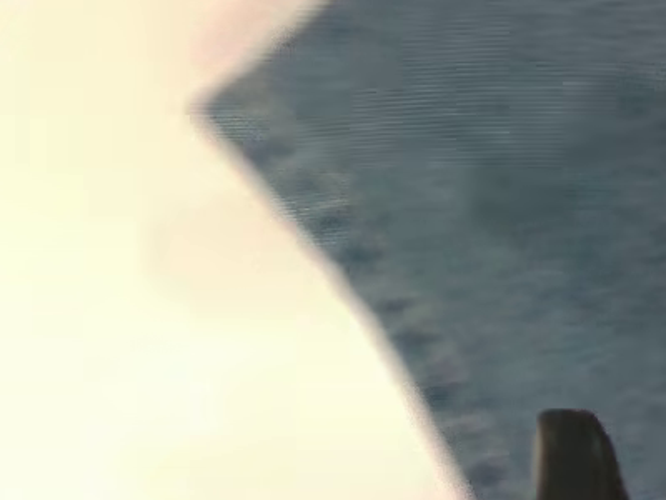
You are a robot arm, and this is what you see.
Query: What distance separates point (20, 489) from the camera? I need it in meters. Number only.
Result: 0.347
Query: Calculate the distance from point (287, 487) to point (382, 135). I need it in meters. Number only.
Result: 0.118
Query: What is the depth value of point (287, 487)? I need it in meters. Number only.
Result: 0.312
Query: Say the depth of point (382, 135). I need it in meters. Number only.
Result: 0.257
